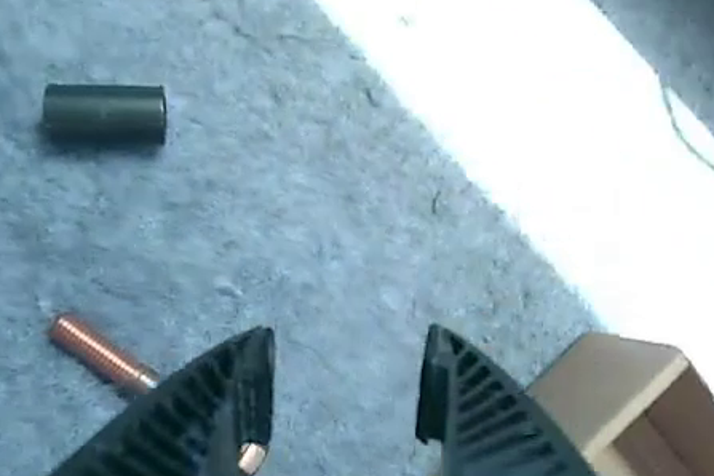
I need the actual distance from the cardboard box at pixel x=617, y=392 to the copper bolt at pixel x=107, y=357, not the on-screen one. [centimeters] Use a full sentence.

The copper bolt at pixel x=107, y=357 lies at a distance from the cardboard box at pixel x=617, y=392 of about 15.1 centimeters.

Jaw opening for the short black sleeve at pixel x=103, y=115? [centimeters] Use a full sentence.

The short black sleeve at pixel x=103, y=115 measures 1.9 centimeters across.

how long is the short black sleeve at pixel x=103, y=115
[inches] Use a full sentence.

The true length of the short black sleeve at pixel x=103, y=115, not its pixel size, is 1.4 inches.

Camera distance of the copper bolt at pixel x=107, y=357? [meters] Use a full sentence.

In camera coordinates, the copper bolt at pixel x=107, y=357 has a depth of 0.216 meters.

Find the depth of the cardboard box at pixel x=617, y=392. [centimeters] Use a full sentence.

The depth of the cardboard box at pixel x=617, y=392 is 21.1 centimeters.

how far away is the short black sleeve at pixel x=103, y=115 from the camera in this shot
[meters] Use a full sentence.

From where the picture was taken, the short black sleeve at pixel x=103, y=115 is about 0.212 meters away.

